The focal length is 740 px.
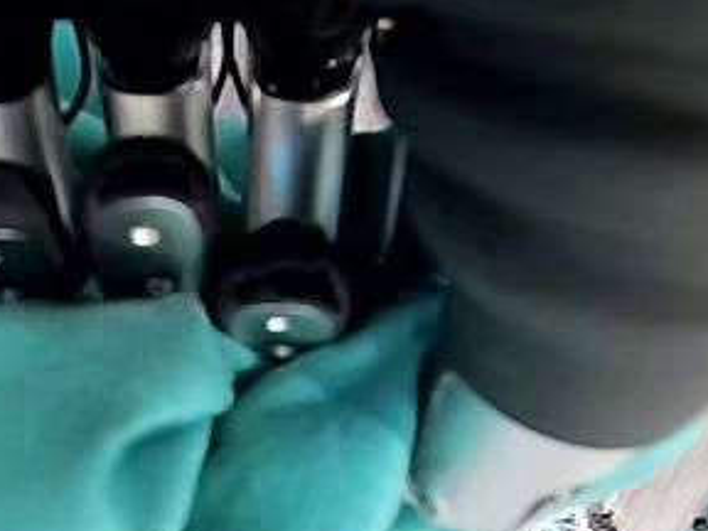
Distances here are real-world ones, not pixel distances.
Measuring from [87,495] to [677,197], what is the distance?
0.223ft

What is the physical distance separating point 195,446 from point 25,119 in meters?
0.05

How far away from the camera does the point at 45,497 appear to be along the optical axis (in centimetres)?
8.0

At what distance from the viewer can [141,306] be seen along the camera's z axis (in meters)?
0.10

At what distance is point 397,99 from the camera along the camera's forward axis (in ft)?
0.27

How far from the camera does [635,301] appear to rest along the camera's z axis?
84mm

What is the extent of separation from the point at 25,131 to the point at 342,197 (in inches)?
1.92

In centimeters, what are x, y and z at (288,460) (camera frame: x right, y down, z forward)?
(-1.1, 3.2, 12.1)

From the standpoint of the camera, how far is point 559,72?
7.1cm

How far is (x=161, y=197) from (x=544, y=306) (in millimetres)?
49

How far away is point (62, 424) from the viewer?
0.274 feet

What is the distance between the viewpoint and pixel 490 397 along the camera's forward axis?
0.11 metres

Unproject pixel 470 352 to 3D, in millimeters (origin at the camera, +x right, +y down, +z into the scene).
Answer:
(15, 12, 105)

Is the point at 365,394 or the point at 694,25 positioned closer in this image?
the point at 694,25

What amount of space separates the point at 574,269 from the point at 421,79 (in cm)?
2.5

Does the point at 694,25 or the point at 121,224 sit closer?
the point at 694,25

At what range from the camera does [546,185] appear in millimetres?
77

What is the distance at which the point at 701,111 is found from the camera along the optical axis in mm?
69

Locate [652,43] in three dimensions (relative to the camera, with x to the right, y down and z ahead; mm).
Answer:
(22, -17, 66)
